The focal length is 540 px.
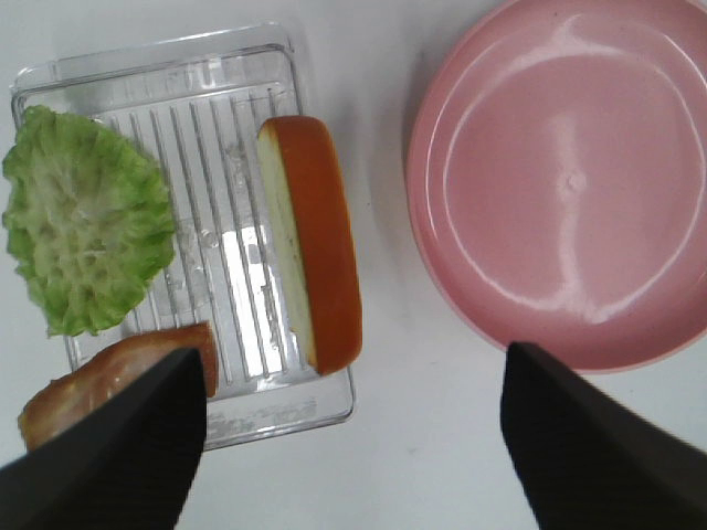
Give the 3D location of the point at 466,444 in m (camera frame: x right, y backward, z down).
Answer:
(0.070, -0.333, 0.124)

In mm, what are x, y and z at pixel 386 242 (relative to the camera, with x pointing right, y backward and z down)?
(20, -320, 1)

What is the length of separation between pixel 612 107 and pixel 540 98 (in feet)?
0.140

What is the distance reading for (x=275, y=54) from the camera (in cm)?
26.0

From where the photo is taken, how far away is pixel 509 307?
1.051ft

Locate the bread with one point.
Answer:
[315,242]

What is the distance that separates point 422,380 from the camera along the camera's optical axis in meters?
0.328

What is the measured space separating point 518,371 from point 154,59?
0.230m

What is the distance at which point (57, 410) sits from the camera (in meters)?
0.247

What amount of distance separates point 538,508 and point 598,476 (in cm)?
2.8

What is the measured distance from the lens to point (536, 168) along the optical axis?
0.317 meters

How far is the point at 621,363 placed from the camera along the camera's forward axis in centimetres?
30.5

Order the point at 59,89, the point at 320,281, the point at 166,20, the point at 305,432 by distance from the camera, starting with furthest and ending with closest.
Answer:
the point at 305,432, the point at 166,20, the point at 59,89, the point at 320,281

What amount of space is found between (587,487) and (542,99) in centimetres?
26.7

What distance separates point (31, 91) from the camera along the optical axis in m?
0.257

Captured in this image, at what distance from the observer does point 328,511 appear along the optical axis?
33.0 centimetres

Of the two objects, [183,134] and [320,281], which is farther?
[183,134]

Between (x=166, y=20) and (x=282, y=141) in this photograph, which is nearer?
(x=282, y=141)
